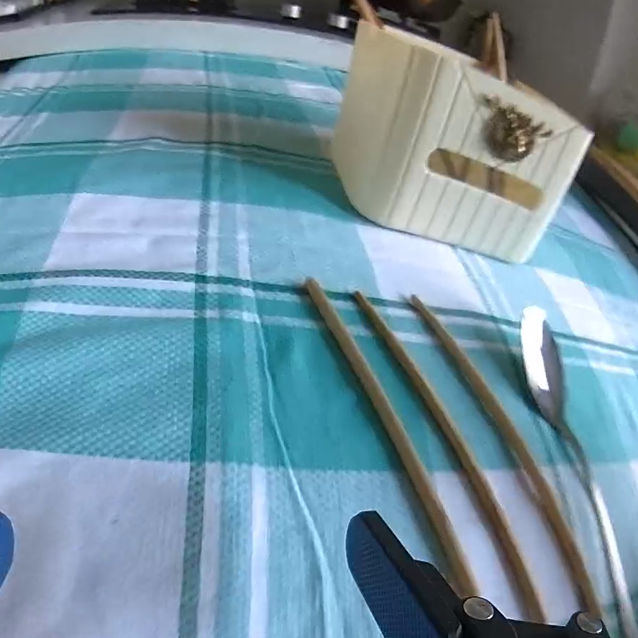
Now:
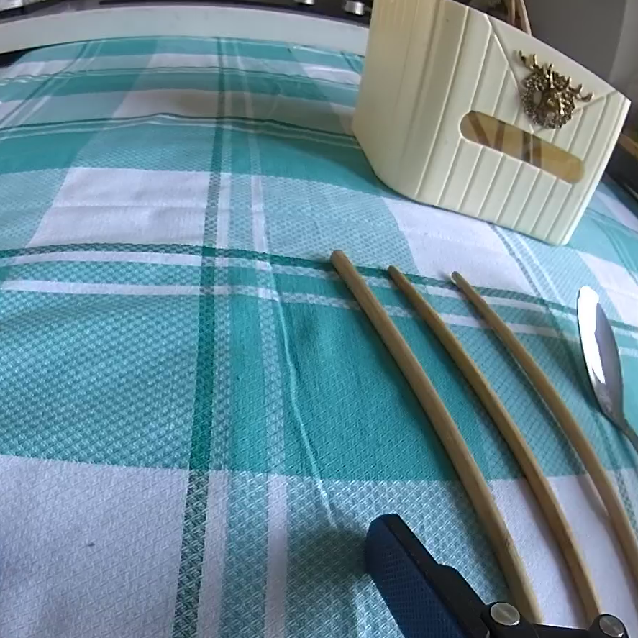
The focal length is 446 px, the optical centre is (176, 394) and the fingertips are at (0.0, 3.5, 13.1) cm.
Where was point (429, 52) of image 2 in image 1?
[402, 95]
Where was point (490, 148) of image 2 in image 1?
[455, 180]
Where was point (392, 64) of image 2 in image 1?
[368, 102]
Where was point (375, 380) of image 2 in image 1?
[338, 389]
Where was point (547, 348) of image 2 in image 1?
[493, 360]
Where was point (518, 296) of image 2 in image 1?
[470, 315]
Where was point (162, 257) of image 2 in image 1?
[161, 283]
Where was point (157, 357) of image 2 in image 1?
[161, 371]
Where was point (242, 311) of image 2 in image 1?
[230, 332]
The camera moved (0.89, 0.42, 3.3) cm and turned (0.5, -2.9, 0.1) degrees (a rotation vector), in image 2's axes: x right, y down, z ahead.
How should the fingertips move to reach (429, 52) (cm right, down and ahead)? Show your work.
Match in image 1: (402, 95)
Lens distortion: too large to triangulate
Depth ≈ 14.3 cm
Right of the camera ≈ 12.5 cm
Down from the camera ≈ -16.8 cm
Offset = (right, down, depth) − fingertips = (12.5, -16.8, 14.3) − (0.0, 3.5, 13.1) = (12.5, -20.3, 1.2) cm
Would the fingertips close on that exact spot? no
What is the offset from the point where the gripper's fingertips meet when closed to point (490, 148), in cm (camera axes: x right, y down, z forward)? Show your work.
Match in image 1: (455, 180)
Lens distortion: too large to triangulate
Depth ≈ 16.7 cm
Right of the camera ≈ 16.9 cm
Down from the camera ≈ -13.2 cm
Offset = (right, down, depth) − fingertips = (16.9, -13.2, 16.7) − (0.0, 3.5, 13.1) = (16.9, -16.7, 3.6) cm
Would the fingertips close on that exact spot? no
